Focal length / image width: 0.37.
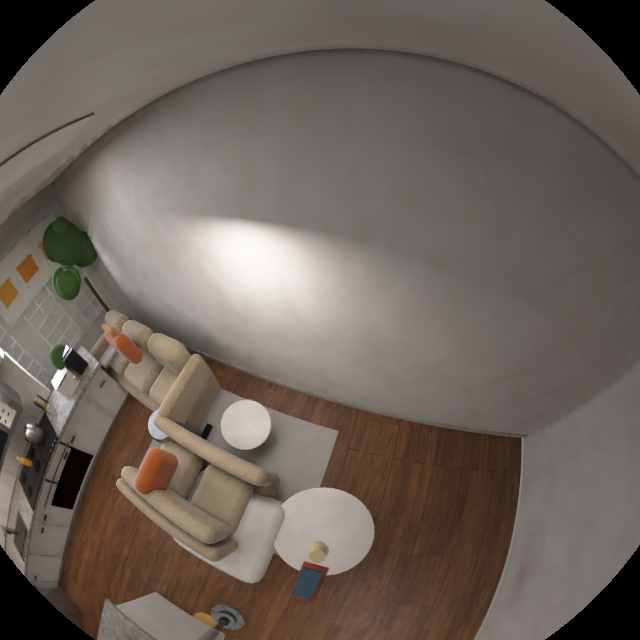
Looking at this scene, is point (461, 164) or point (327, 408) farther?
point (327, 408)

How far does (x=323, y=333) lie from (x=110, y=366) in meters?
3.11

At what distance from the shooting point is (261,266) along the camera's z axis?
1.43 meters

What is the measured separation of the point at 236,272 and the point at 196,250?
1.196 feet

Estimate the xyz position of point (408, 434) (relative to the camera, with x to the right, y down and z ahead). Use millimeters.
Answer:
(1032, 1335, 2396)

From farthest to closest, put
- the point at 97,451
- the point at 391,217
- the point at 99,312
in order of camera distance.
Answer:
the point at 99,312 → the point at 97,451 → the point at 391,217

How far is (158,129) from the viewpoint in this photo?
0.81m

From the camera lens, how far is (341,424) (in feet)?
8.27

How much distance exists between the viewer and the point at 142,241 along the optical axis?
1622 millimetres

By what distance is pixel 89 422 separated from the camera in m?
1.80

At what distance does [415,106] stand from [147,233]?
204.2 cm

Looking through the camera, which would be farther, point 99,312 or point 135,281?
point 99,312

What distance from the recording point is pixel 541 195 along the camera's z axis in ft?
1.84

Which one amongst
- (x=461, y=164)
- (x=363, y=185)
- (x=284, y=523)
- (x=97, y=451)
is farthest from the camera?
(x=97, y=451)

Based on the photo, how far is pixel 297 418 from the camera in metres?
2.56

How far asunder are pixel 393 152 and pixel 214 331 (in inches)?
91.52

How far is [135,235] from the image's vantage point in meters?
1.59

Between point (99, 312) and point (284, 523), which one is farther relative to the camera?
point (99, 312)

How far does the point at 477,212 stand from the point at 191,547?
262.4 cm

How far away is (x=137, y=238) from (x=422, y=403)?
3.17 m

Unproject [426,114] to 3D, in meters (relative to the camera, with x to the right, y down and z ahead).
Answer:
(0.384, -0.740, 0.557)

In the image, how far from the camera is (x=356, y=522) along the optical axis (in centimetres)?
149.8

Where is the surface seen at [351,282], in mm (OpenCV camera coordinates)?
(176, -210, 1300)
